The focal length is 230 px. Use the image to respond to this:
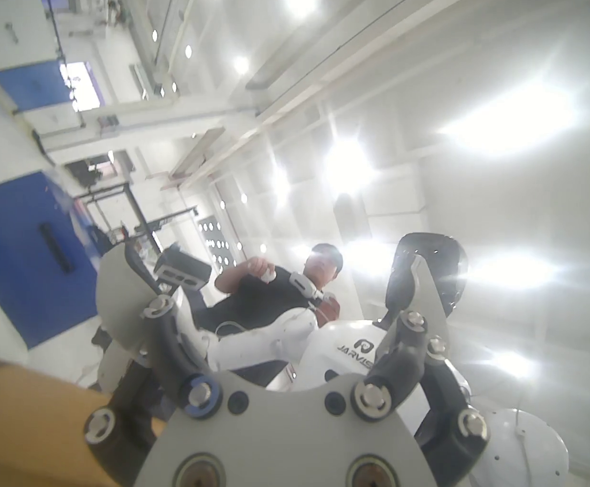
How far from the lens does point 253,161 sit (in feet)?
24.511

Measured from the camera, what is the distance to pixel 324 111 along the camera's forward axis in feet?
18.640

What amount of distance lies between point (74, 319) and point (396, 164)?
5551 mm

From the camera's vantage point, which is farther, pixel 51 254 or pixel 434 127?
pixel 434 127

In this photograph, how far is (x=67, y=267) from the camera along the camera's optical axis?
1.812 ft

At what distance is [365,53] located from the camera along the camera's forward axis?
418.6 cm

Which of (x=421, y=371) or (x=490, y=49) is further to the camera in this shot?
(x=490, y=49)

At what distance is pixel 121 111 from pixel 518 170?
7676mm

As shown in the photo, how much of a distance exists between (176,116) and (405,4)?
16.732 ft

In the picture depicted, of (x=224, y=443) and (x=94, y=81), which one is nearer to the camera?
(x=224, y=443)

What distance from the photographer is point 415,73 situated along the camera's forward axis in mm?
4124

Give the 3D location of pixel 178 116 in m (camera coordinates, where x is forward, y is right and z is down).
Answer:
(5.384, -2.825, -3.081)

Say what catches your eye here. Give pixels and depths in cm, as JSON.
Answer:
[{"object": "ceiling lights", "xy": [346, 165], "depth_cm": 567.7}]

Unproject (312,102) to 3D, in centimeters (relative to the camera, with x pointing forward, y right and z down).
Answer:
(577.3, 45.0, -358.6)

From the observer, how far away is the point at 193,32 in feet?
15.446

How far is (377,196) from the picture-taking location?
5433 millimetres

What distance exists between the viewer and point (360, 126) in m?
5.224

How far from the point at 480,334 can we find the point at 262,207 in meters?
6.667
